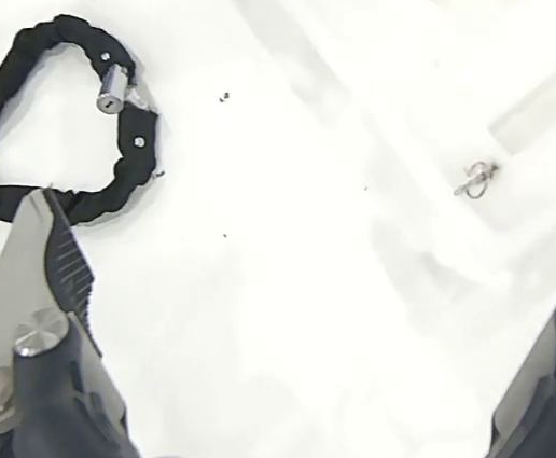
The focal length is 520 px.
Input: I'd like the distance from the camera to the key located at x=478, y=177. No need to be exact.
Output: 29 cm
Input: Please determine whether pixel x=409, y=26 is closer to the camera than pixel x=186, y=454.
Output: yes
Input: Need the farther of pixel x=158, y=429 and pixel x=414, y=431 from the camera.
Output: pixel x=158, y=429
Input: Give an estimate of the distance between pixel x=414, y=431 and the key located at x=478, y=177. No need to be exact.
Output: 16 cm
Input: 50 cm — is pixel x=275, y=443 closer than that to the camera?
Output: yes
